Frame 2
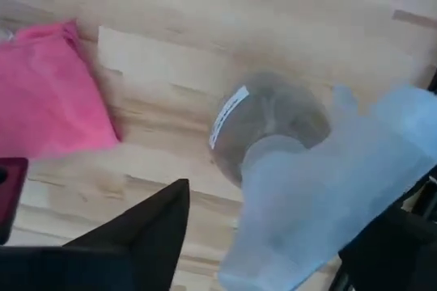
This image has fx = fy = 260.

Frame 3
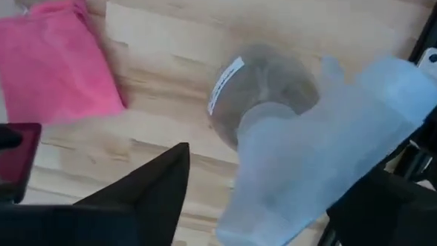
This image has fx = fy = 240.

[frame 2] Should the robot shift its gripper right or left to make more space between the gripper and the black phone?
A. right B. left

A.

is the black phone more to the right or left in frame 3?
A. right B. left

B.

